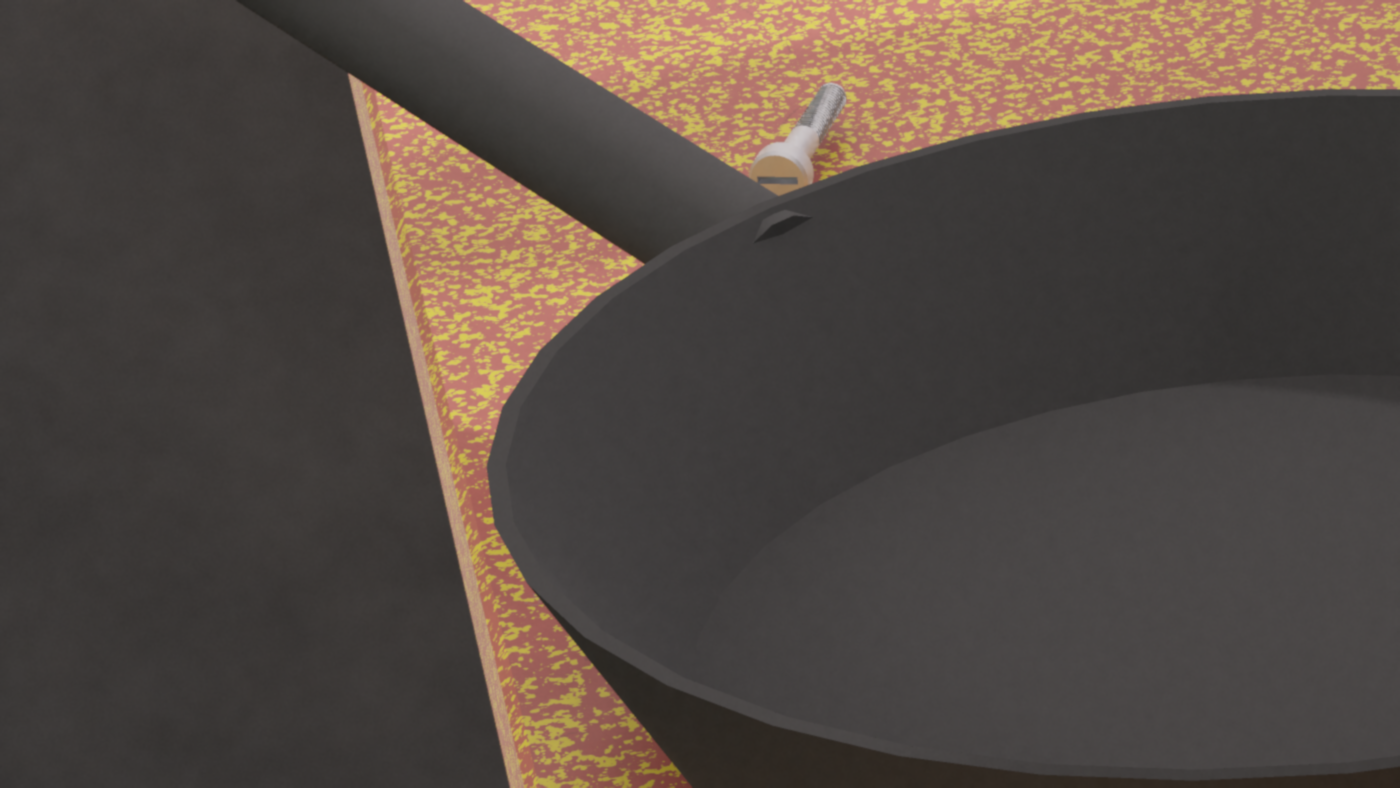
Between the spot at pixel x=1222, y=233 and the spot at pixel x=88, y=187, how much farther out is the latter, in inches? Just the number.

39.9

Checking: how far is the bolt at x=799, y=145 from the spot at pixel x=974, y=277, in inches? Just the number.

4.4

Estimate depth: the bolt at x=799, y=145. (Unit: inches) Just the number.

43.4

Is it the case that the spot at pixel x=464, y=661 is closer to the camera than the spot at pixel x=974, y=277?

no

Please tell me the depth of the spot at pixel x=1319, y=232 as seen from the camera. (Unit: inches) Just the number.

39.4

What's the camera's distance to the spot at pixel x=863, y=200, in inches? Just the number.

39.1

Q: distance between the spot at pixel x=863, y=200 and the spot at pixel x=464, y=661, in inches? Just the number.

44.5

